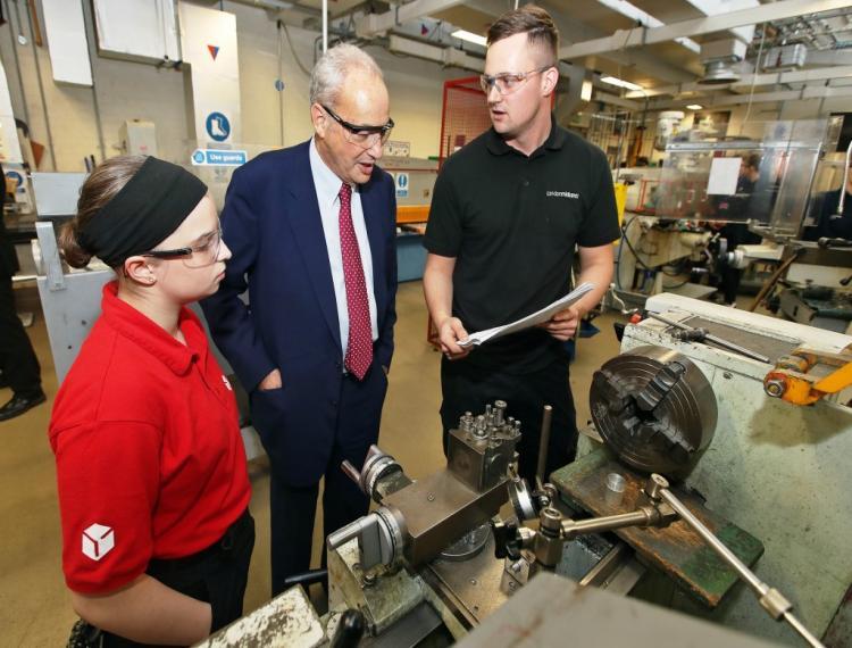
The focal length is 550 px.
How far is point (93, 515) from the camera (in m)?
0.664
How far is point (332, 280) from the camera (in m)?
1.139
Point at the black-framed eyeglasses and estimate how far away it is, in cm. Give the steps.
Pixel: (193, 251)
Edges: (140, 255), (220, 246)
Span in the image = sqrt((220 - 140)**2 + (255 - 246)**2) = 81 px
True span ~ 12.2 cm
Depth = focal length * true span / span in the image = 550 * 12.2 / 81 = 82.8 cm
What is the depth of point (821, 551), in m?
0.889
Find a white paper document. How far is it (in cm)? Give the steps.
Pixel: (527, 320)
Edges: (459, 346), (593, 287)
Span in the image = sqrt((593 - 459)**2 + (346 - 287)**2) = 146 px
True span ~ 26.6 cm
Depth = focal length * true span / span in the image = 550 * 26.6 / 146 = 100.2 cm
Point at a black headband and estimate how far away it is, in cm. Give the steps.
Pixel: (142, 212)
Edges: (89, 252), (191, 174)
Span in the image = sqrt((191 - 89)**2 + (252 - 174)**2) = 128 px
True span ~ 17.9 cm
Depth = focal length * true span / span in the image = 550 * 17.9 / 128 = 76.9 cm
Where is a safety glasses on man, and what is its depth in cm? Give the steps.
Pixel: (362, 131)
Edges: (323, 109), (387, 138)
Span in the image = sqrt((387 - 323)**2 + (138 - 109)**2) = 70 px
True span ~ 14.0 cm
Depth = focal length * true span / span in the image = 550 * 14.0 / 70 = 110.0 cm
